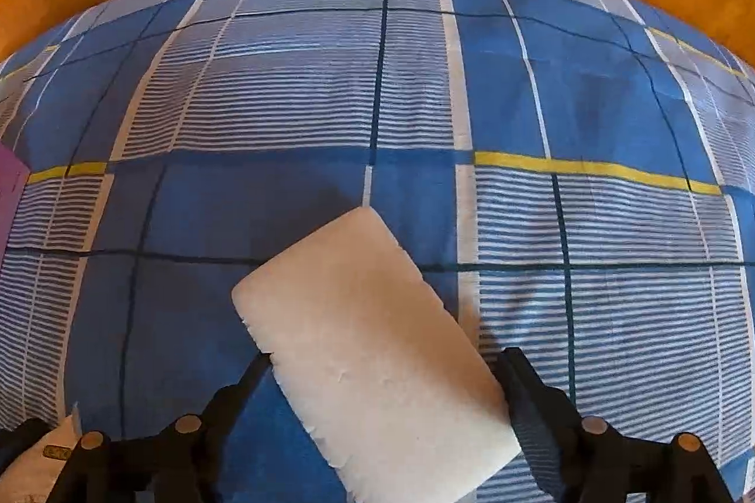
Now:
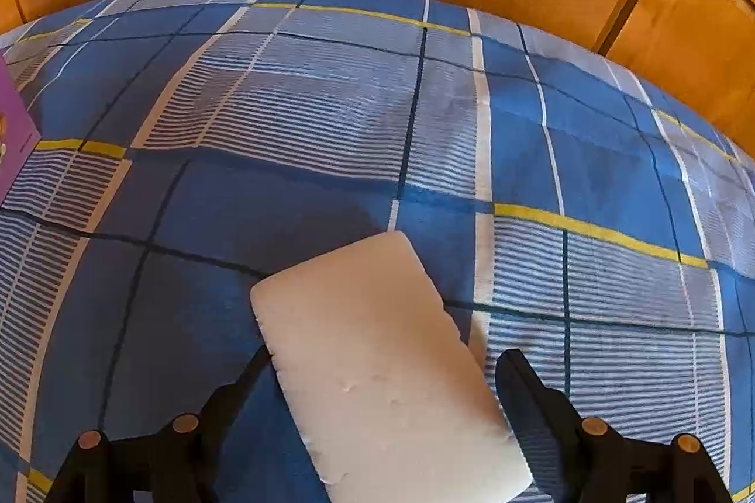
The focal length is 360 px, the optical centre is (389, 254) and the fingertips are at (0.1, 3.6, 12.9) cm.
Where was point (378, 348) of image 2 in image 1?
[364, 333]
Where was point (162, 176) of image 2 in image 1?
[144, 183]
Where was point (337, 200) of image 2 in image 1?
[311, 175]
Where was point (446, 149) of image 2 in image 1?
[418, 103]
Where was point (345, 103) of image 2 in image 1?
[309, 71]
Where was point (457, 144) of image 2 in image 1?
[429, 96]
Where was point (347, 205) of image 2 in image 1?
[321, 179]
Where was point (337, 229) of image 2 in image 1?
[316, 204]
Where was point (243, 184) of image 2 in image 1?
[221, 176]
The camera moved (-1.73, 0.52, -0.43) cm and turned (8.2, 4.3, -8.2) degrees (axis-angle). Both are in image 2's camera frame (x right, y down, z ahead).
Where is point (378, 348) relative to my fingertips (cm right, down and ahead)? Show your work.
Match in image 1: (364, 333)
Lens distortion: small
Without the rotation = (364, 333) rotated by (-8.2, -4.3, 8.2) degrees = (320, 383)
Shift in x = 320 - 378 = -58 px
Pixels from centre = 320 - 389 = -69 px
Depth = (focal length × move right - pixels from centre × move ahead) / shift = (360 × (-1.73) - (-69) × (-0.43)) / (-58) = (-622.8 - 29.67) / (-58) = -652.47 / (-58) = 11.2 cm
Right of the camera = (x - centre x) × depth / focal length = (378 - 389) × 11.2 / 360 = -0.3 cm
Down from the camera = (y - centre y) × depth / focal length = (348 - 254) × 11.2 / 360 = 2.9 cm
Offset = (right, down, depth) - fingertips = (-0.3, 2.9, 11.2) - (0.1, 3.6, 12.9) = (-0.4, -0.7, -1.7) cm
Between the fingers? maybe
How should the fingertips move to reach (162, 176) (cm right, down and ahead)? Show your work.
Match in image 1: (144, 183)
Lens distortion: too large to triangulate
Depth by eye ≈ 13.6 cm
Right of the camera ≈ -10.3 cm
Down from the camera ≈ -3.5 cm
Offset = (right, down, depth) - fingertips = (-10.3, -3.5, 13.6) - (0.1, 3.6, 12.9) = (-10.4, -7.1, 0.7) cm
Between the fingers? no
